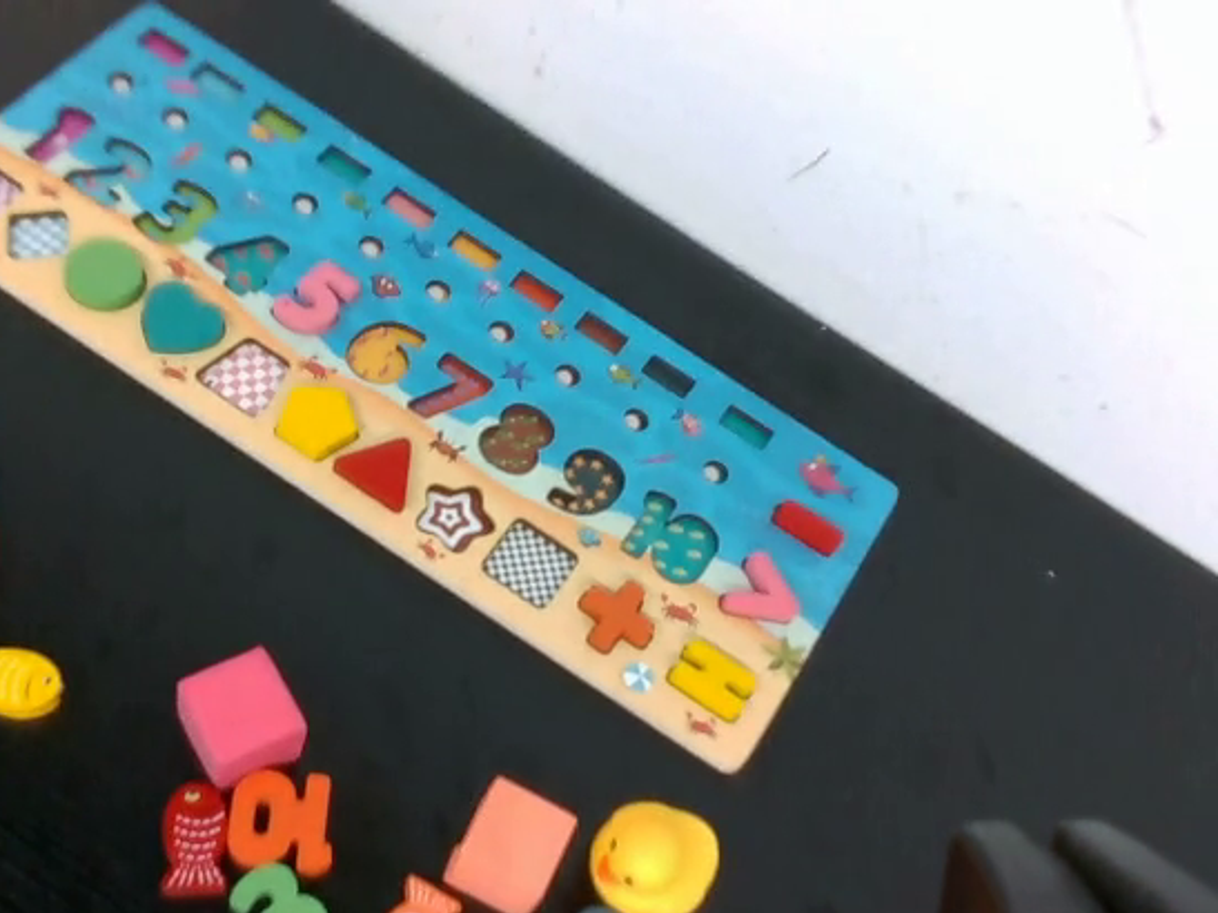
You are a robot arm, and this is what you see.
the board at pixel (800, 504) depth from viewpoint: 0.665 meters
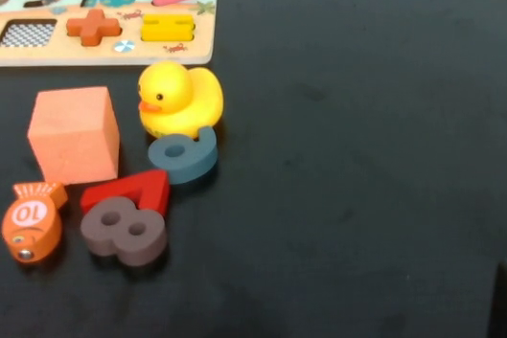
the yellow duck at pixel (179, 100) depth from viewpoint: 0.313 meters
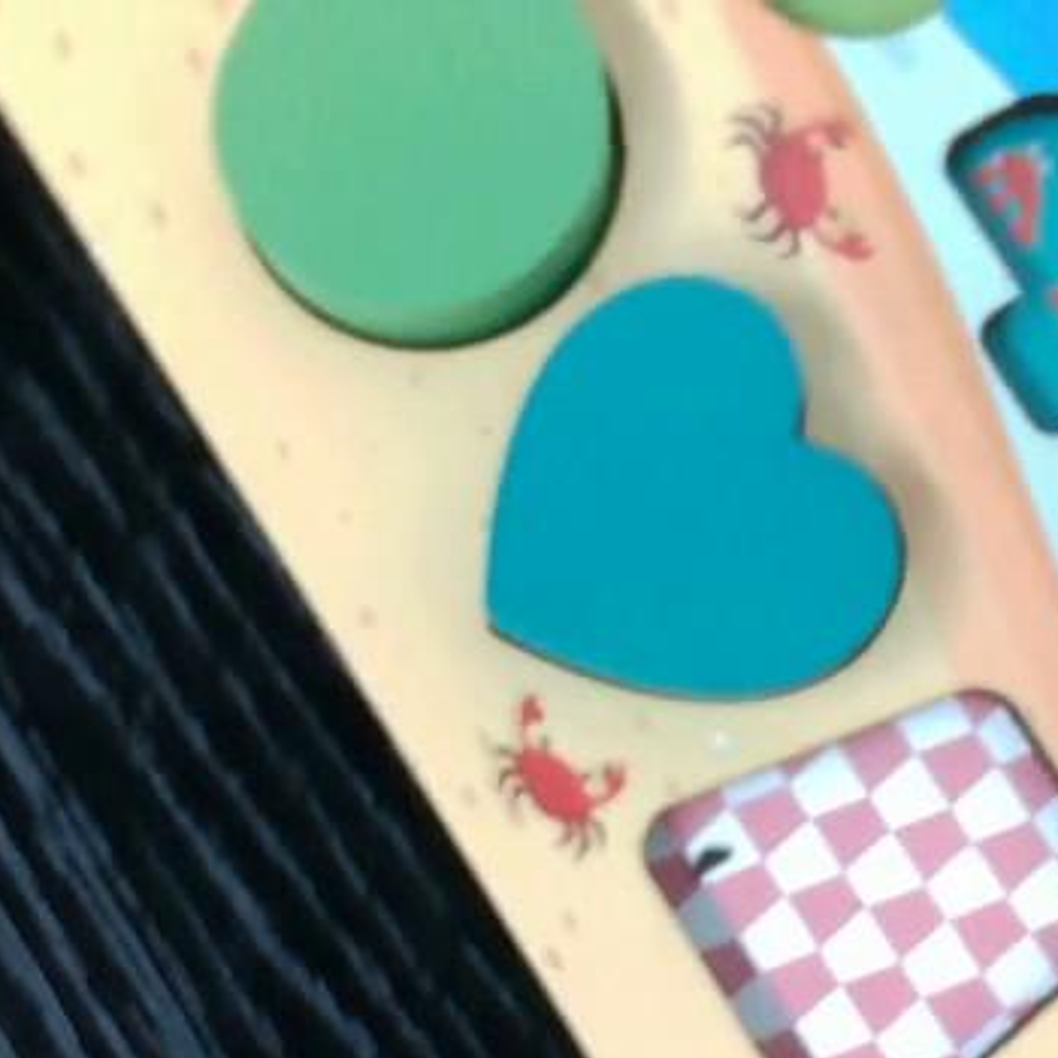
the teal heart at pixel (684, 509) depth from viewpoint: 0.160 meters
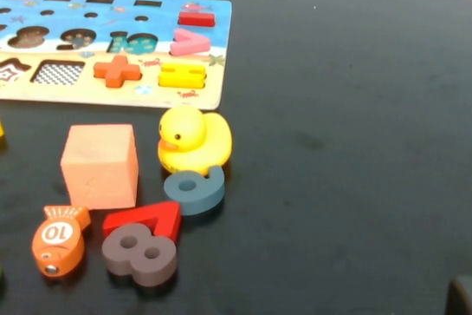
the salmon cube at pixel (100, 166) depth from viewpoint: 0.290 meters
